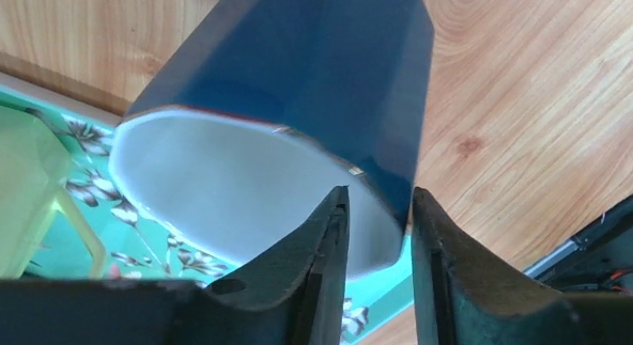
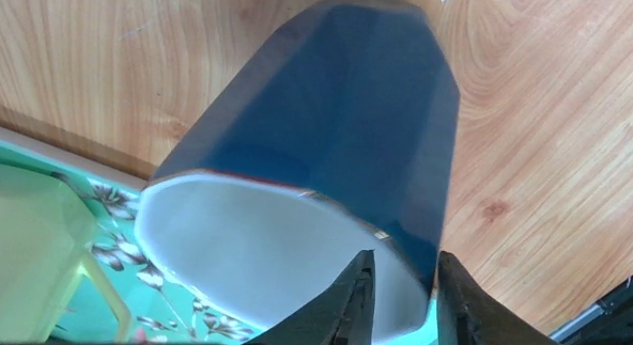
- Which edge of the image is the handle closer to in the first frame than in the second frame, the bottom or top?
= top
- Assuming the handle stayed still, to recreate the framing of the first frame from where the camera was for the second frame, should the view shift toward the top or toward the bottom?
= toward the bottom
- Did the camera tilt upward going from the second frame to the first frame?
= no
